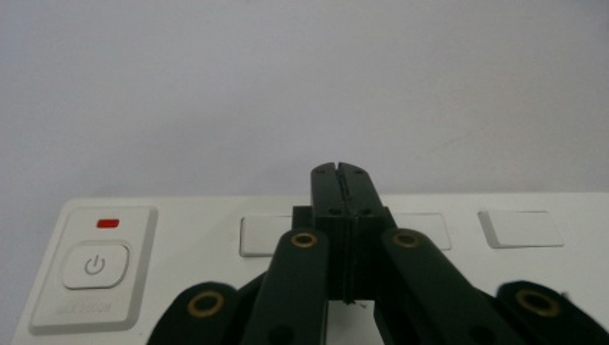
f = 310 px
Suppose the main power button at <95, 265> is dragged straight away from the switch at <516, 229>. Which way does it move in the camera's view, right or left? Left.
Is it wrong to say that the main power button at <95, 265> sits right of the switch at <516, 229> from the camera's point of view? Yes.
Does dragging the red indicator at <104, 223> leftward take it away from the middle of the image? Yes.
